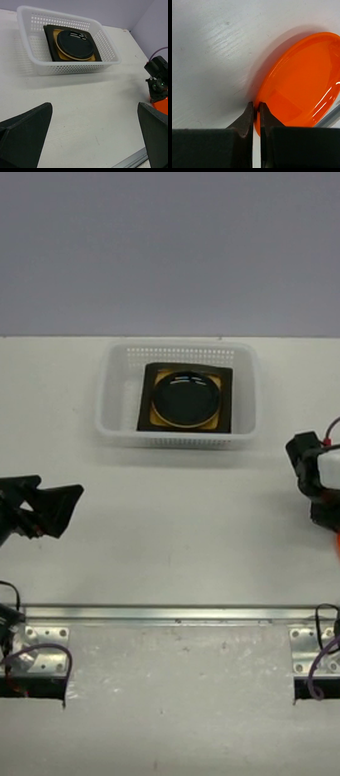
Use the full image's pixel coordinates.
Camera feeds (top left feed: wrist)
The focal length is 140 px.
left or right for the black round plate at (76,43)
left
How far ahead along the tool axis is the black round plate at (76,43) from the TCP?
39.0cm
